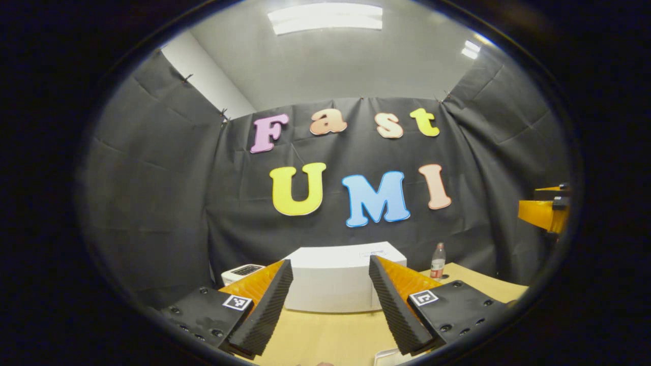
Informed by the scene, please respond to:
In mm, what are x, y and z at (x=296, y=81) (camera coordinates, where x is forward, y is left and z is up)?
(2075, 478, 1881)

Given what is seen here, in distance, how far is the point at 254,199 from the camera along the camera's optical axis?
94.1 centimetres

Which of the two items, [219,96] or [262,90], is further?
[262,90]

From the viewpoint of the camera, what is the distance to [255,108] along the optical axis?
8.529ft

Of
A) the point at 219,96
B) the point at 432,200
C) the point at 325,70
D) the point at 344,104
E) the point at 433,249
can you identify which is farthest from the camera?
the point at 325,70

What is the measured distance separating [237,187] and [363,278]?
961mm

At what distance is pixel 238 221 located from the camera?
0.891 m

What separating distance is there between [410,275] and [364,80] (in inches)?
108.48

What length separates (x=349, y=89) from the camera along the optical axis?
2225mm

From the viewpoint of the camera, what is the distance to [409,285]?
75 millimetres

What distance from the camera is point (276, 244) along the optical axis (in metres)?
0.856

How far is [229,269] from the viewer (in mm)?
816

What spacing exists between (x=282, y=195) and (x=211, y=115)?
1.076 m

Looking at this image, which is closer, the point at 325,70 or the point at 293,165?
the point at 293,165

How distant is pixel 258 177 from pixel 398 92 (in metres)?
2.620

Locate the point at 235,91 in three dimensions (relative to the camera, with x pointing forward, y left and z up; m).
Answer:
(1.959, 1.502, 1.772)

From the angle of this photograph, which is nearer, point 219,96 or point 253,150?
point 253,150

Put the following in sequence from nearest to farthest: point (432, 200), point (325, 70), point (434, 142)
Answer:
point (432, 200) < point (434, 142) < point (325, 70)

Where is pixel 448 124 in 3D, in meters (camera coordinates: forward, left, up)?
(1.002, -1.045, 0.585)

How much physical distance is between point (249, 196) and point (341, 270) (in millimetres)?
762

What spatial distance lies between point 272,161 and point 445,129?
4.577 ft

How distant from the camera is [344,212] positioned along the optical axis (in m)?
0.893

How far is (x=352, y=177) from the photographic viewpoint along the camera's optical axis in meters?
0.943
